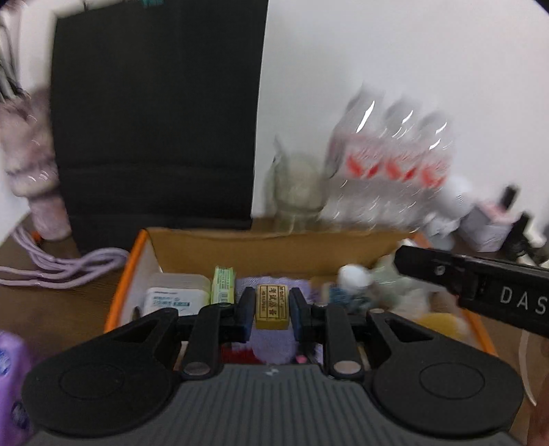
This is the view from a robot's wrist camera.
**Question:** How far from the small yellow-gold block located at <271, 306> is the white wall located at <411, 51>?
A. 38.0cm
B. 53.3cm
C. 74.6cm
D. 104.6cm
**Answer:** A.

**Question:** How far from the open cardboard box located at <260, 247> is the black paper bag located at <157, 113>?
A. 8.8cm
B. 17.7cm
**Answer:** B.

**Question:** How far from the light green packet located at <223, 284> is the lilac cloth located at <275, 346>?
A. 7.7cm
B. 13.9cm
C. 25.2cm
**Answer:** A.

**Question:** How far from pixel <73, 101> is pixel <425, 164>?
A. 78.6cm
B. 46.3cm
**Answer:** B.

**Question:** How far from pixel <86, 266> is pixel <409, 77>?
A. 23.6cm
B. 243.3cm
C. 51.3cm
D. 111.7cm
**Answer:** C.

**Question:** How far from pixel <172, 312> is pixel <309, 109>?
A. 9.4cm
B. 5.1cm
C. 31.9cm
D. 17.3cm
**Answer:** C.

